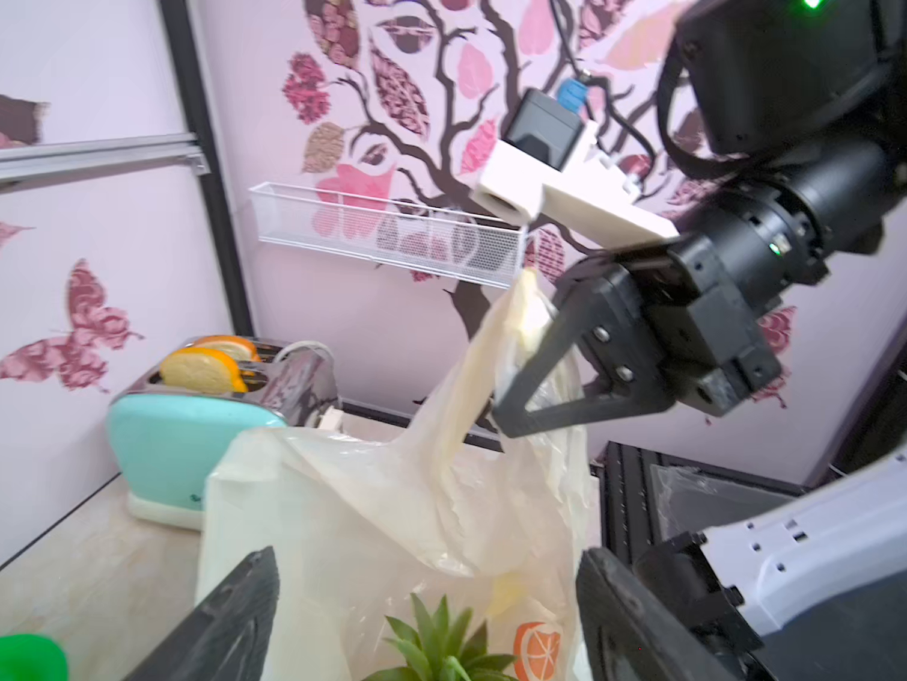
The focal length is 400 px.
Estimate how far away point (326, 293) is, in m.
0.755
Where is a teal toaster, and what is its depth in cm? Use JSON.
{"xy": [174, 429], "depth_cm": 47.1}
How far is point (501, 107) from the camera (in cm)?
52.4
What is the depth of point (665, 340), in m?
0.180
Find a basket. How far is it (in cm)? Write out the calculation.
Pixel: (454, 244)
Endpoints: (253, 205), (523, 257)
Apparent size = √((523 - 253)² + (257 - 205)²) = 275 px
Actual size ≈ 46.5 cm
Distance from the camera = focal length · actual size / apparent size = 400 · 46.5 / 275 = 67.6 cm
